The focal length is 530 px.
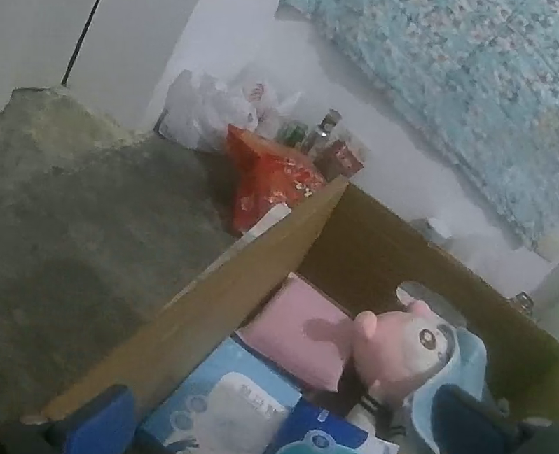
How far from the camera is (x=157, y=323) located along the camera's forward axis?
0.778 feet

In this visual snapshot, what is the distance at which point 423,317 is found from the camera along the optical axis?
1.402 ft

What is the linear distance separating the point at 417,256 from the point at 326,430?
212 millimetres

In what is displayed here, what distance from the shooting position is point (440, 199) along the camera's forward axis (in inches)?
69.59

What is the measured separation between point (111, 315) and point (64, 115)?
26.62 inches

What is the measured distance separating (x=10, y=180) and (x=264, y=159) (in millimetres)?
632

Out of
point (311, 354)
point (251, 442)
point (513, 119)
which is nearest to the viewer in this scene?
point (251, 442)

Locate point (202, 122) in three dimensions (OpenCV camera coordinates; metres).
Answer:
(-0.216, -0.299, 1.456)

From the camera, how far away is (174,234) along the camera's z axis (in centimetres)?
116.1

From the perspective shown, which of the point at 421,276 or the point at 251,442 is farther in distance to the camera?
the point at 421,276

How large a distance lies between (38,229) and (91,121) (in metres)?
0.494

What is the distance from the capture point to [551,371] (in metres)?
0.440

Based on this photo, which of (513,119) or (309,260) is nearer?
(309,260)

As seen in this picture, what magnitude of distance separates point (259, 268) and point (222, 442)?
0.391 feet

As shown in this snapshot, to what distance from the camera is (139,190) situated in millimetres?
1226

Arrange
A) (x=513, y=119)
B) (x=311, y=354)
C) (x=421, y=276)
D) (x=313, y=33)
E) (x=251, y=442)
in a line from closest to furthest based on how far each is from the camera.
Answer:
(x=251, y=442) < (x=311, y=354) < (x=421, y=276) < (x=513, y=119) < (x=313, y=33)

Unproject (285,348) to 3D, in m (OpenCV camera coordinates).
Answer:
(0.005, 0.093, 0.396)

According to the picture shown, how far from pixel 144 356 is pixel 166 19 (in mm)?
1257

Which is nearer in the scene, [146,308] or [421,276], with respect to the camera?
[421,276]

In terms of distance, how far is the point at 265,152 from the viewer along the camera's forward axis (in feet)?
4.537

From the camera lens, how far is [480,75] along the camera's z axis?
1583 mm

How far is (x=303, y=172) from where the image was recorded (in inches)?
56.62

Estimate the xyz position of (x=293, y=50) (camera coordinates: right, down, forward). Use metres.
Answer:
(0.047, -0.627, 1.779)
